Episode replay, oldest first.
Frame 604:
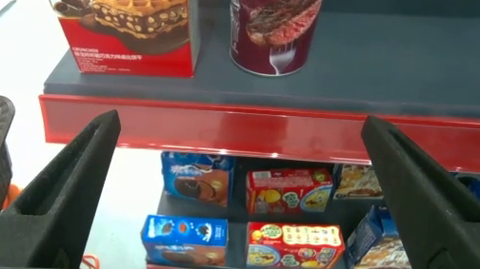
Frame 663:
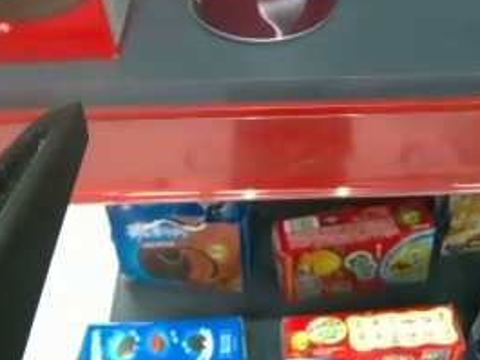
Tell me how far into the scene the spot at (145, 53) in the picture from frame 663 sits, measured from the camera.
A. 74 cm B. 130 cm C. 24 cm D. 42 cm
C.
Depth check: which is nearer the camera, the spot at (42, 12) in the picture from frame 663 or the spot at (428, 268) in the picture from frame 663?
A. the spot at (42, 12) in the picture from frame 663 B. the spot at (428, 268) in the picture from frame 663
A.
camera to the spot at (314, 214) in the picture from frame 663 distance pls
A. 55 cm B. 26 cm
A.
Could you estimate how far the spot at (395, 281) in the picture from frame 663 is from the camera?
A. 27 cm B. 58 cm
B.
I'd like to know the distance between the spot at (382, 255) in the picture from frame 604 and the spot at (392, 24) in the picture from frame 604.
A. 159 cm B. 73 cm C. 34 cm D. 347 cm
C.
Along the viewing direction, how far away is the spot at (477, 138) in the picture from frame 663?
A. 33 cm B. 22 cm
B.
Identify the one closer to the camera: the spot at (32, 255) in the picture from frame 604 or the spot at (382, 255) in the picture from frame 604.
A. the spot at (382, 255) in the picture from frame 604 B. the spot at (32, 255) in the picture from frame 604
B.
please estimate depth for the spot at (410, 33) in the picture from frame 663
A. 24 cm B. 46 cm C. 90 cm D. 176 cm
A.
